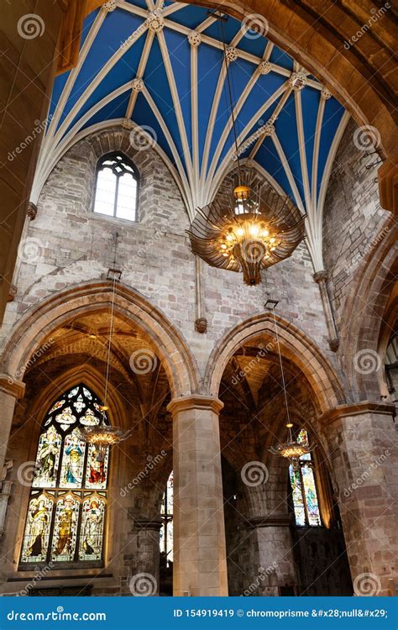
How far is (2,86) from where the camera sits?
2598 mm

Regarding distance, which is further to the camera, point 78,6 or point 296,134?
point 296,134

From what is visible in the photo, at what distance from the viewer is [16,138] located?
264cm

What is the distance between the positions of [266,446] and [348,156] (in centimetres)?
905

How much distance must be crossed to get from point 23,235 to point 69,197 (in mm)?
1874

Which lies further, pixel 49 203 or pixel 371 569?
pixel 49 203

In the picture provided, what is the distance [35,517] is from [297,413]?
778 cm

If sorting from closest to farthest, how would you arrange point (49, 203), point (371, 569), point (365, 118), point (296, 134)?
point (365, 118)
point (371, 569)
point (49, 203)
point (296, 134)

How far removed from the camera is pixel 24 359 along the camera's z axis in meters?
8.45

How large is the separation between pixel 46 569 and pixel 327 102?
45.4 feet

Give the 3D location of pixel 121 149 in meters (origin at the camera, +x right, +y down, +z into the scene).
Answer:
(-2.09, -4.44, 12.45)

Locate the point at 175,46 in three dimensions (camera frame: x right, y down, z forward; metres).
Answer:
(-0.54, -6.26, 10.78)

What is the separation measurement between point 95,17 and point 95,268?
5.36m

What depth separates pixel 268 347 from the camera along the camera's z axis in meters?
11.5

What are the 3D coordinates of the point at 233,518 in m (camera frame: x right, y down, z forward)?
(1.11, 6.66, 15.11)

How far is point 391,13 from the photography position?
13.6ft

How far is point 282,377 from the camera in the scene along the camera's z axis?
1327cm

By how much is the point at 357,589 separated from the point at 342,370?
4395 mm

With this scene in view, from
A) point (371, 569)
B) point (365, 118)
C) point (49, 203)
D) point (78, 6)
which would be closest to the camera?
point (78, 6)

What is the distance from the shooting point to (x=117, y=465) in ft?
44.3

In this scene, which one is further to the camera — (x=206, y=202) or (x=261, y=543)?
(x=261, y=543)

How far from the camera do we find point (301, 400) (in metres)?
13.5

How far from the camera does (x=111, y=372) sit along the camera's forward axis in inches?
576
